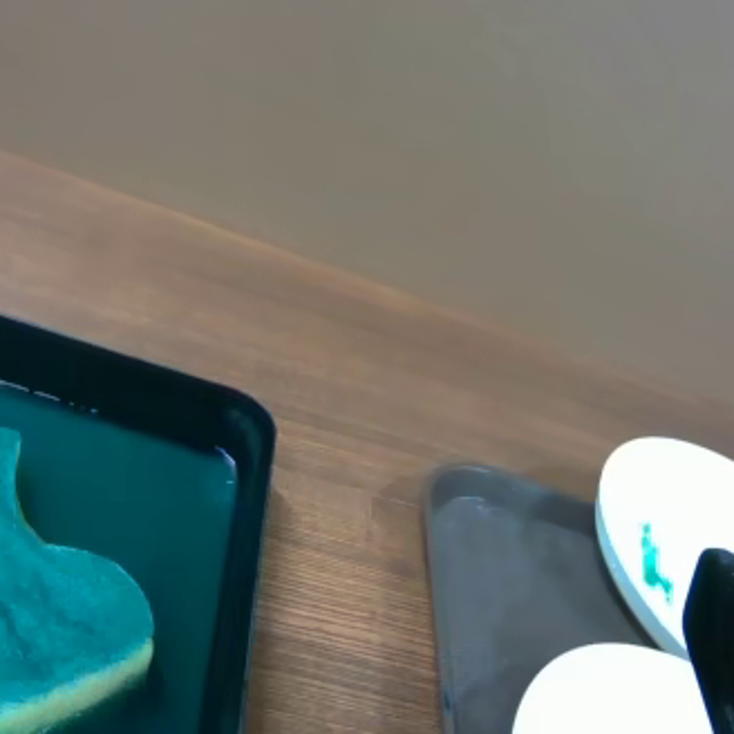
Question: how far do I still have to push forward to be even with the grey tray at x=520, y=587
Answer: 0.201 meters

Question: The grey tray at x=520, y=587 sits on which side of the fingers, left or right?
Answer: right

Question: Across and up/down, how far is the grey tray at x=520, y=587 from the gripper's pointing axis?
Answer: right 0.098 meters, then down 0.203 meters

